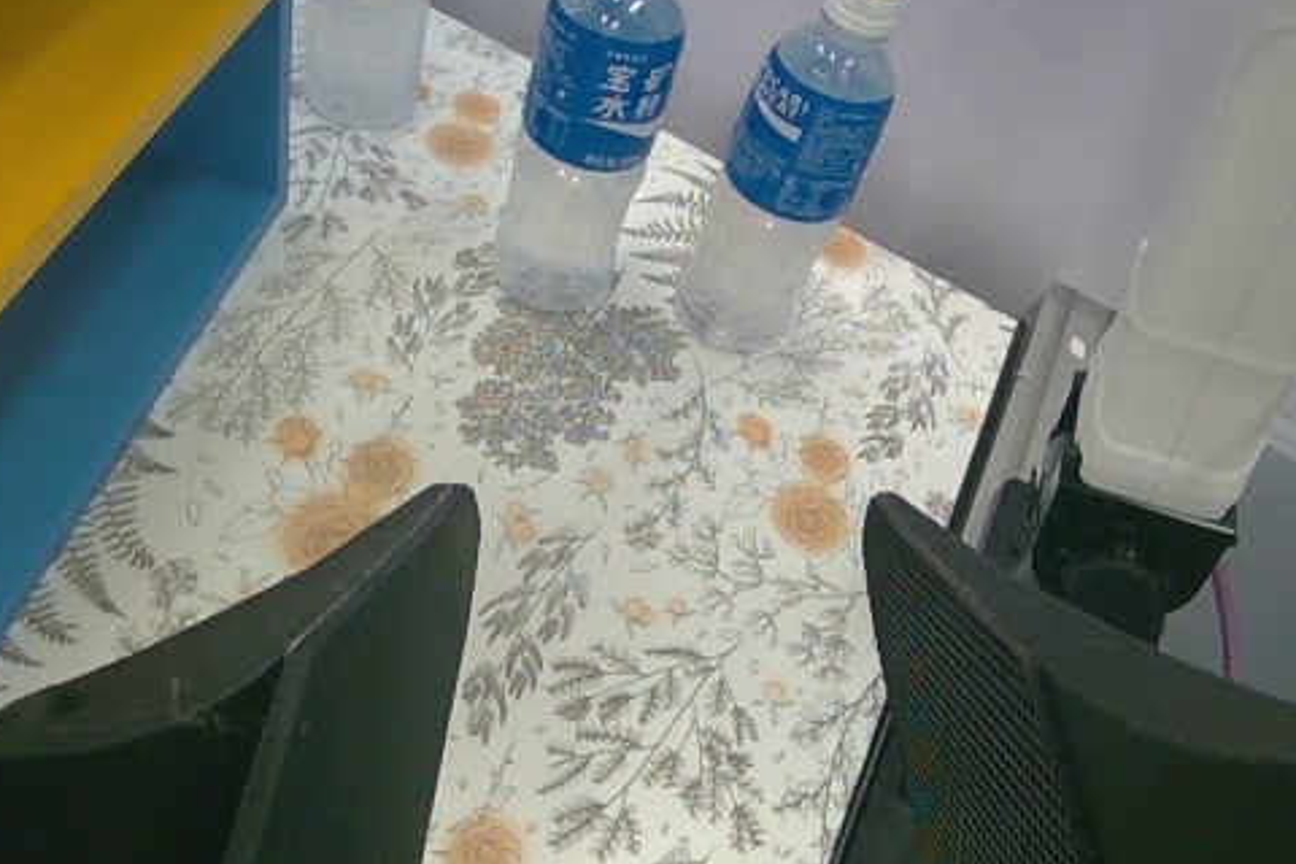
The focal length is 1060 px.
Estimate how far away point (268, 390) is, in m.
0.475
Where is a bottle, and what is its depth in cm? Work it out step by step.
Position in the image: (600, 85)
Edge pixels: (531, 85), (659, 117)
Apparent size = √((659 - 531)² + (117 - 85)²) = 132 px
True size ≈ 5.9 cm
Depth = focal length × true size / apparent size = 1060 × 5.9 / 132 = 47.4 cm
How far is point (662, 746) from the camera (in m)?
0.417
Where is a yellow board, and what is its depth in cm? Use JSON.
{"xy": [25, 25], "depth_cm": 37.3}
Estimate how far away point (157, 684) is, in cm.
7.9
